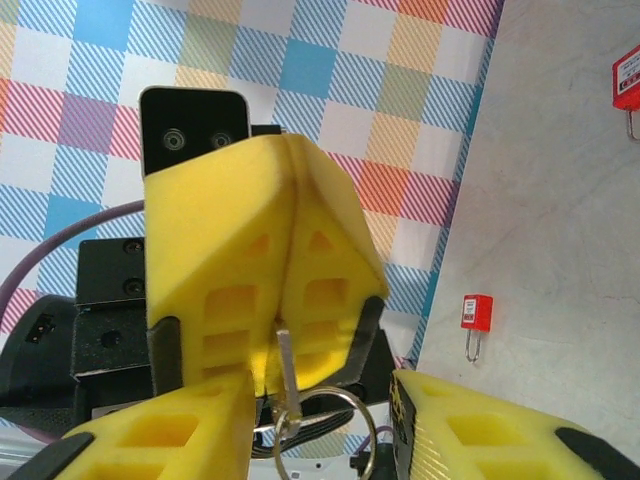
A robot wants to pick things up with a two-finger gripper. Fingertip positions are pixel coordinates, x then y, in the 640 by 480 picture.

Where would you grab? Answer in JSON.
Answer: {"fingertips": [[481, 290], [481, 338]]}

